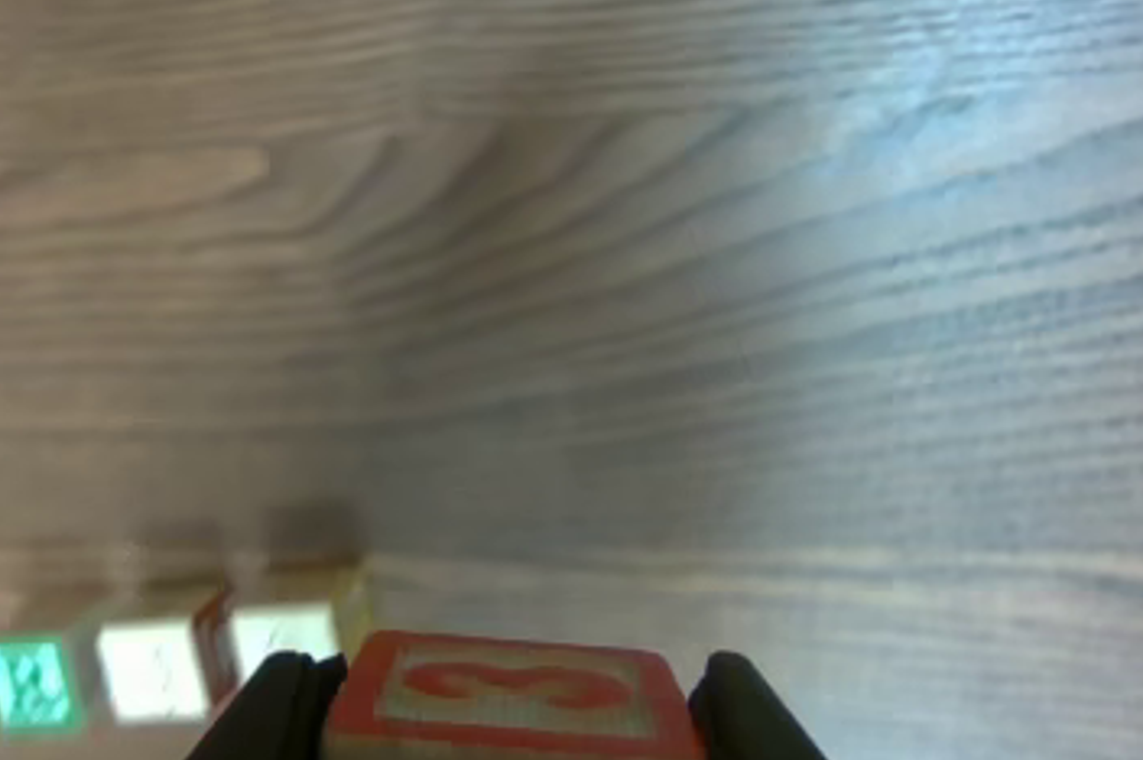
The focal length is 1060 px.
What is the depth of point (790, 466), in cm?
28.5
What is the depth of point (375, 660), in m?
0.093
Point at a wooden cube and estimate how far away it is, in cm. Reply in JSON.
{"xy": [511, 732], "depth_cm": 8.1}
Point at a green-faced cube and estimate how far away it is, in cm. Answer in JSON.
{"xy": [30, 686], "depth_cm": 31.6}
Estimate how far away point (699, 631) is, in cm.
30.0
